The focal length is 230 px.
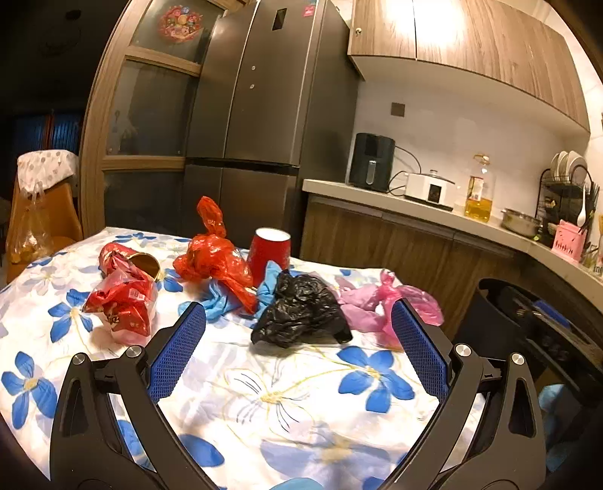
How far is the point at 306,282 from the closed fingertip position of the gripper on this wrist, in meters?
0.11

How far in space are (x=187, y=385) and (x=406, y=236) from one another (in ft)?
2.73

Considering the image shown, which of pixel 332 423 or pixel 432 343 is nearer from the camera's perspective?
pixel 432 343

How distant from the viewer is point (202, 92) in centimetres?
99.0

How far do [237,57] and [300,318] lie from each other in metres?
1.19

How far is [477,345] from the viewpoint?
0.780 ft

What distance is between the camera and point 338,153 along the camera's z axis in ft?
3.96

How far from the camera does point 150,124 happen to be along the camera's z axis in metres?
0.93

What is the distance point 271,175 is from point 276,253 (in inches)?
24.37

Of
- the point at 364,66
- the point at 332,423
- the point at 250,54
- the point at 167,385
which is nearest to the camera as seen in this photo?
the point at 167,385

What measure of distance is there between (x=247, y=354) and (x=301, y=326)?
63 millimetres

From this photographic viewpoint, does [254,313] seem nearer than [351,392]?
No

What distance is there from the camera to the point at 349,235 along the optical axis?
0.91 m

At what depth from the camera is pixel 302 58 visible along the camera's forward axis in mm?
700

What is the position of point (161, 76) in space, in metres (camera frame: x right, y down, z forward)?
(-0.753, -0.898, 0.849)

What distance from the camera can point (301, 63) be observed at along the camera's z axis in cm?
70.8

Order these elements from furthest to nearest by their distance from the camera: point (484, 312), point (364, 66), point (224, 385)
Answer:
point (364, 66) > point (484, 312) > point (224, 385)

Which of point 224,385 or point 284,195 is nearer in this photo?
point 224,385

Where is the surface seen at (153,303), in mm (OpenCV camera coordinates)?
(-147, 64, 193)

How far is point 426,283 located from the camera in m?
0.79

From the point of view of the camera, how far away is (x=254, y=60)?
794 mm

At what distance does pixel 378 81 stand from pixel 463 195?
0.90 metres

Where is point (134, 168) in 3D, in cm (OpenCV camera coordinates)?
(-84.4, -36.6, 91.5)

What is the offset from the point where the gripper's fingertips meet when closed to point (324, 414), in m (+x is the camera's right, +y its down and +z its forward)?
(0.022, 0.112, 0.021)

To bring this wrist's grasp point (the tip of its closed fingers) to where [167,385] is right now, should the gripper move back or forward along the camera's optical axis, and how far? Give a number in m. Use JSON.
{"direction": "back", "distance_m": 0.067}

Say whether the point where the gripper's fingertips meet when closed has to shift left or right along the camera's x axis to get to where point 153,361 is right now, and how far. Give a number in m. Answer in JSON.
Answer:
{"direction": "left", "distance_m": 0.052}

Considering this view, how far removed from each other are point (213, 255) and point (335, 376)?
191 millimetres
